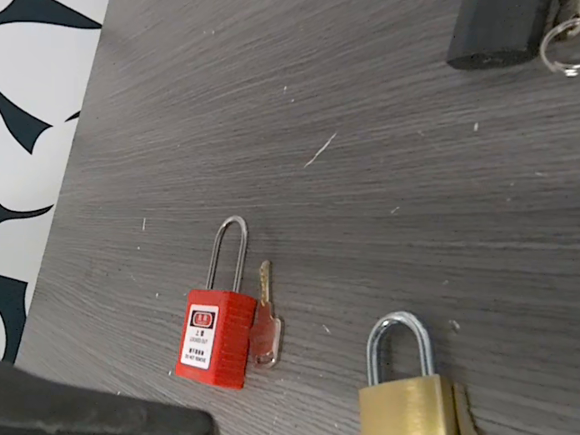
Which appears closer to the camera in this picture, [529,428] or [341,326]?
[529,428]

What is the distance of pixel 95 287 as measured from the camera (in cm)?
46.6

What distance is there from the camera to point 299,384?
259mm

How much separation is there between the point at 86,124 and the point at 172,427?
55.7 cm

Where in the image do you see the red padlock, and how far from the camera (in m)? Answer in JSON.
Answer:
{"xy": [217, 340], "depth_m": 0.280}

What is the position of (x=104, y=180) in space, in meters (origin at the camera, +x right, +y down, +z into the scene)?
(-0.182, -0.033, 0.519)

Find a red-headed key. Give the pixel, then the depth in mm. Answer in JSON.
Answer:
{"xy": [263, 318], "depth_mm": 287}

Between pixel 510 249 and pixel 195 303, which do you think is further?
pixel 195 303

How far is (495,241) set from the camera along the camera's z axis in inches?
8.26

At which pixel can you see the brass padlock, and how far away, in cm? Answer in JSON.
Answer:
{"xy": [402, 425], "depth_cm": 20.3}

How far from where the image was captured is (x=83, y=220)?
53.0 centimetres

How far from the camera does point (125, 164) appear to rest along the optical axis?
0.488 m

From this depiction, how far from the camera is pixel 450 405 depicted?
19.9 centimetres

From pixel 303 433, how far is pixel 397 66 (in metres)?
0.161

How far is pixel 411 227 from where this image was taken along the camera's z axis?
238mm

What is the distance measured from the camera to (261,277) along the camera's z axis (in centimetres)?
30.0

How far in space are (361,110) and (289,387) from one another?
0.420ft

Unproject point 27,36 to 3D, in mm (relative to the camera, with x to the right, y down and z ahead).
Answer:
(-329, -210, 658)

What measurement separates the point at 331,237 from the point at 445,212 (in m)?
0.060
